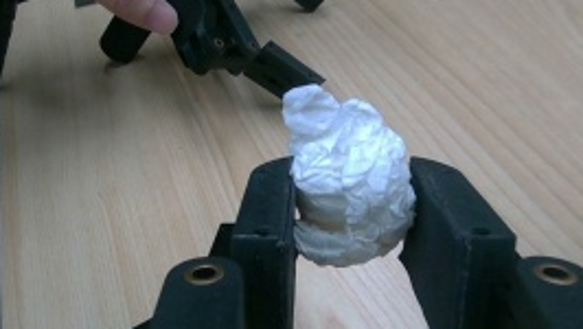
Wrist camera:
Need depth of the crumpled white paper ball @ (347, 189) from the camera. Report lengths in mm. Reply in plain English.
The crumpled white paper ball @ (347, 189) sits 86 mm from the camera.
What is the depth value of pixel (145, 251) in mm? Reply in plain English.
Relative to the camera, pixel (145, 251) sits at a depth of 225 mm.
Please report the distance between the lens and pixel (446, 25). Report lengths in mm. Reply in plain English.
Pixel (446, 25) lies at roughly 306 mm from the camera.
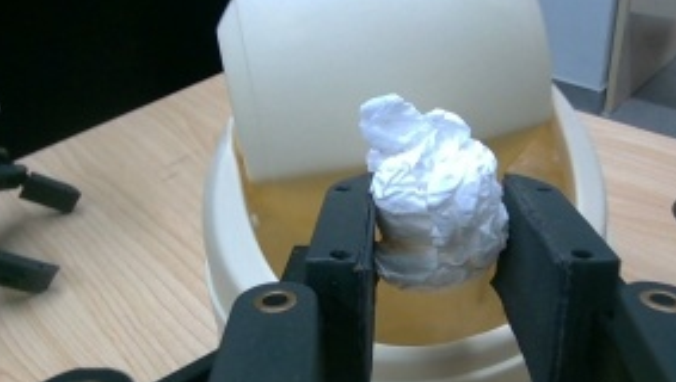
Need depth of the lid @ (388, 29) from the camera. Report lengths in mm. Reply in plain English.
The lid @ (388, 29) sits 127 mm from the camera.
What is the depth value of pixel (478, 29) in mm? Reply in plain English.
Relative to the camera, pixel (478, 29) sits at a depth of 130 mm.
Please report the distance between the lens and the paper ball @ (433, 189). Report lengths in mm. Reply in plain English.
The paper ball @ (433, 189) lies at roughly 84 mm from the camera.
